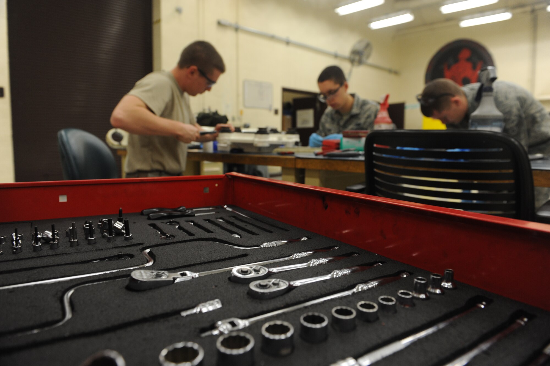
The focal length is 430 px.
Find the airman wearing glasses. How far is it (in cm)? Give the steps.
Position in the image: (166, 113)
Edge pixels: (131, 177), (206, 41)
Size in pixels = √((206 − 131)² + (177 − 41)²) = 155 px
Real size ≈ 65.5 cm
Distance = focal length × real size ÷ size in pixels = 430 × 65.5 ÷ 155 = 181.7 cm
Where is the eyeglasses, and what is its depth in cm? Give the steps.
Position in the image: (431, 100)
Edge pixels: (418, 101), (453, 94)
Size in pixels = √((453 − 418)² + (101 − 94)²) = 36 px
Real size ≈ 15.3 cm
Distance = focal length × real size ÷ size in pixels = 430 × 15.3 ÷ 36 = 182.8 cm
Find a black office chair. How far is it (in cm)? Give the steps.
Position in the image: (452, 171)
Edge pixels: (364, 157), (531, 182)
Size in pixels = √((531 − 364)² + (182 − 157)²) = 169 px
Real size ≈ 43.3 cm
Distance = focal length × real size ÷ size in pixels = 430 × 43.3 ÷ 169 = 110.2 cm
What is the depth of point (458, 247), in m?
0.69
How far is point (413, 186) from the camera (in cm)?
120.0
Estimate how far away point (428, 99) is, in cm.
179.4
